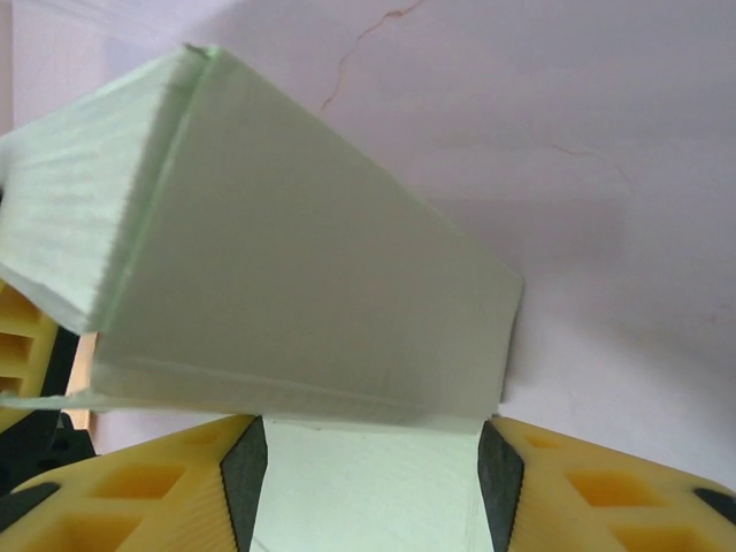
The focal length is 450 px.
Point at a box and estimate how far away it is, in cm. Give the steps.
Pixel: (299, 265)
Edges: (249, 413), (269, 83)
Span in pixels = √((269 − 249)² + (413 − 83)²) = 331 px
Real span ≈ 4.8 cm
Distance = focal length × real span / span in pixels = 450 × 4.8 / 331 = 6.5 cm
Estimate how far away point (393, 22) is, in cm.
15.4
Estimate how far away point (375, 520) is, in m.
0.17
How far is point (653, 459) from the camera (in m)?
0.10
